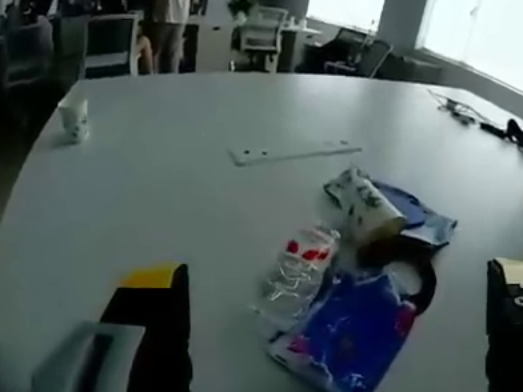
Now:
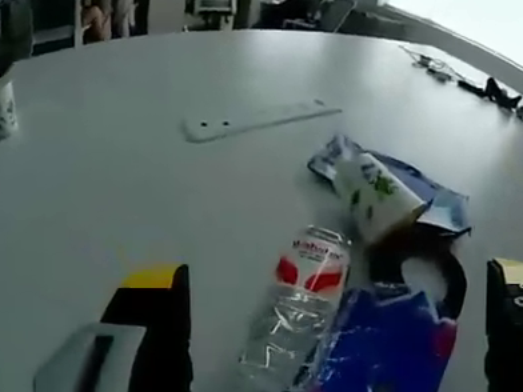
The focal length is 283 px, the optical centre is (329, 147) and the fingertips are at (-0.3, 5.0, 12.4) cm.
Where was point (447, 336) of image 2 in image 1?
[407, 316]
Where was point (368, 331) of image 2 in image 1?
[343, 300]
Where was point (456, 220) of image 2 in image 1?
[438, 237]
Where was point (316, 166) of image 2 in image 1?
[331, 189]
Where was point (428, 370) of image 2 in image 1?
[388, 336]
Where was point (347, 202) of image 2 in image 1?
[346, 214]
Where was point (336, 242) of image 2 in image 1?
[328, 233]
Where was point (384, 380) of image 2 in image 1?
[348, 334]
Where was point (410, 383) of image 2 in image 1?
[370, 344]
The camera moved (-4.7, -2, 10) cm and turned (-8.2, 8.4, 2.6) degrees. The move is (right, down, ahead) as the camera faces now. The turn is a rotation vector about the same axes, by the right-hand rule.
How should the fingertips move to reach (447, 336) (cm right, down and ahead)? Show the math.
Match in image 1: (407, 316)
Lens distortion: too large to triangulate
Depth ≈ 18.0 cm
Right of the camera ≈ 9.8 cm
Down from the camera ≈ 15.7 cm
Offset = (right, down, depth) - fingertips = (9.8, 15.7, 18.0) - (-0.3, 5.0, 12.4) = (10.1, 10.7, 5.6) cm
Between the fingers? no
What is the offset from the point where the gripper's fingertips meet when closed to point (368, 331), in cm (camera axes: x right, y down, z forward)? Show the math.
Match in image 1: (343, 300)
Lens distortion: too large to triangulate
Depth ≈ 17.4 cm
Right of the camera ≈ 2.9 cm
Down from the camera ≈ 13.5 cm
Offset = (right, down, depth) - fingertips = (2.9, 13.5, 17.4) - (-0.3, 5.0, 12.4) = (3.2, 8.5, 5.0) cm
Between the fingers? no
